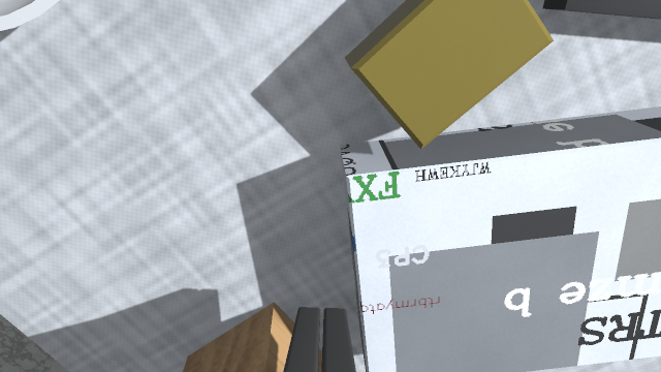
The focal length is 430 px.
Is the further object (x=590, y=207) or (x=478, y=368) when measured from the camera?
(x=478, y=368)

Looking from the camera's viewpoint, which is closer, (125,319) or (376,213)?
(376,213)

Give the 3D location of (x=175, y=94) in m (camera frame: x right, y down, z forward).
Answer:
(-0.049, -0.029, 0.136)

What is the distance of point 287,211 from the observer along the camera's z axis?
0.15m

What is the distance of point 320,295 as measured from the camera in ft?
0.56

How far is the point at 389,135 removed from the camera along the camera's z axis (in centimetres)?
14.4

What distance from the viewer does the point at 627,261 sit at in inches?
5.27

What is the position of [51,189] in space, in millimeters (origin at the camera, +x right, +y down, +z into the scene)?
(-96, 1, 147)

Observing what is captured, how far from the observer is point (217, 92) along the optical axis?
136mm

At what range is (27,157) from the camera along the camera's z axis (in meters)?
0.14

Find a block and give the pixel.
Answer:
[445, 58]

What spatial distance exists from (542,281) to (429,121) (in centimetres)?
6.5

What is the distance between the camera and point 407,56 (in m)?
0.11

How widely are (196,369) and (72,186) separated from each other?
82 millimetres

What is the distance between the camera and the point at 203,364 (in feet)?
0.54

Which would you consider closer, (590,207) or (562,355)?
(590,207)

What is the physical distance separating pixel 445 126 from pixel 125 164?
0.10m

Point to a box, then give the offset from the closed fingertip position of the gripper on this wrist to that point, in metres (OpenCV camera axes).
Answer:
[508,245], offset (0.057, -0.028, -0.002)

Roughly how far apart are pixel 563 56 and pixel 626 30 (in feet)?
0.07
